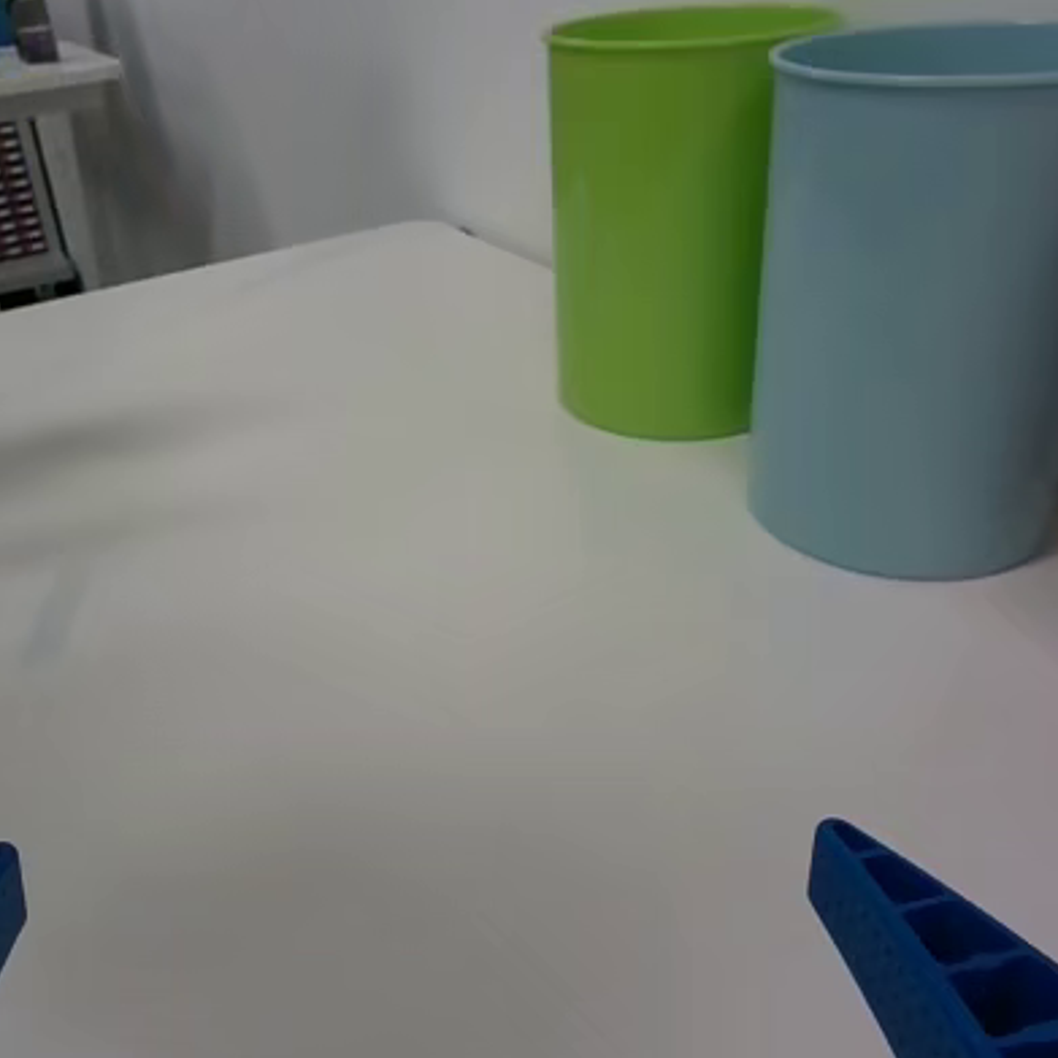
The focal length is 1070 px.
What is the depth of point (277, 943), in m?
0.354
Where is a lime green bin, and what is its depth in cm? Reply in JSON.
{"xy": [658, 150], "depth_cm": 55.9}
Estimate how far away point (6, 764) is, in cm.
44.0
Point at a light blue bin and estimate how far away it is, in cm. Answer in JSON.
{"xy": [915, 353], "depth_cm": 44.8}
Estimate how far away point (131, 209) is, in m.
2.470
